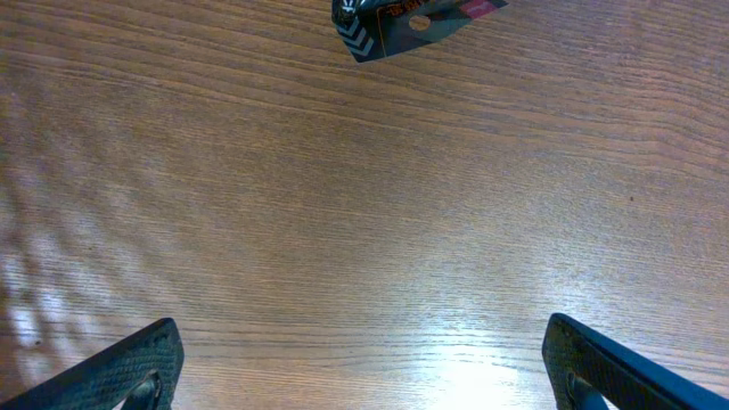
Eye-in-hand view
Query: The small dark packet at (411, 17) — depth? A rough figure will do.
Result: 173 millimetres
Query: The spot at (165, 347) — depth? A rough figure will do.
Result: 88 millimetres
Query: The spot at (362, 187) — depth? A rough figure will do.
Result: 219 millimetres
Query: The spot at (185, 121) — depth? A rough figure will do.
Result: 200 millimetres
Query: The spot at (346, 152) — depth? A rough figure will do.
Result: 212 millimetres
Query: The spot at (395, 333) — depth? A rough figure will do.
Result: 255 millimetres
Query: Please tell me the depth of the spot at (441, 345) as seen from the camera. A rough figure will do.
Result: 262 millimetres
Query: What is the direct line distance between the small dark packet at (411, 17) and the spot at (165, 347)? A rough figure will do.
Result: 165 millimetres
